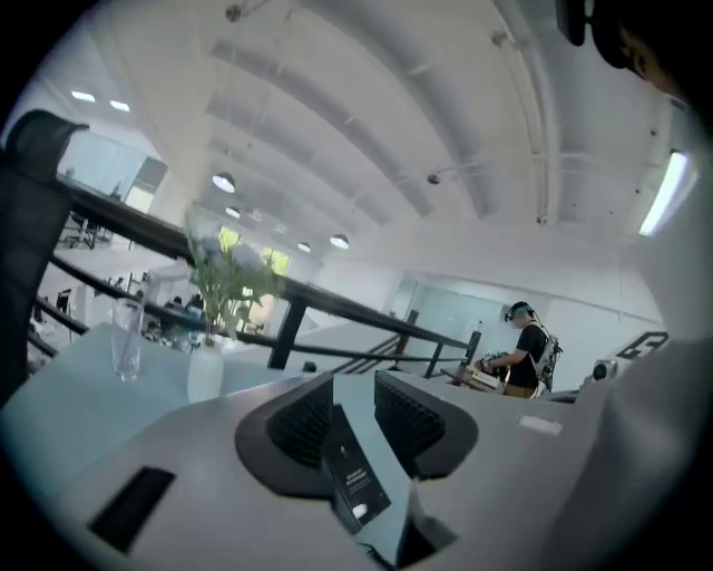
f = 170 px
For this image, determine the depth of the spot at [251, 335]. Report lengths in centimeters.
51.7
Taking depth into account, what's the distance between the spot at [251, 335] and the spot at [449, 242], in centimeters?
376.8
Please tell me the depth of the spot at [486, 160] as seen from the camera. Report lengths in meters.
1.745
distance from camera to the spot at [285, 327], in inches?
21.9
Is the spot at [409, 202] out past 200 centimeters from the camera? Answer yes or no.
yes
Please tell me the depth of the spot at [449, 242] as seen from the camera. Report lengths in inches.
128.0
